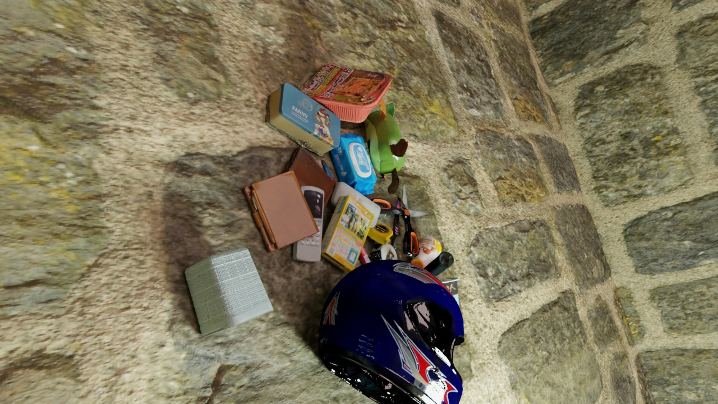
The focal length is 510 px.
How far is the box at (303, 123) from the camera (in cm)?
109.7
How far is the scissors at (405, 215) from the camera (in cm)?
129.1
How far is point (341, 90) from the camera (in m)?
1.147
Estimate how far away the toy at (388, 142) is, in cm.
124.7
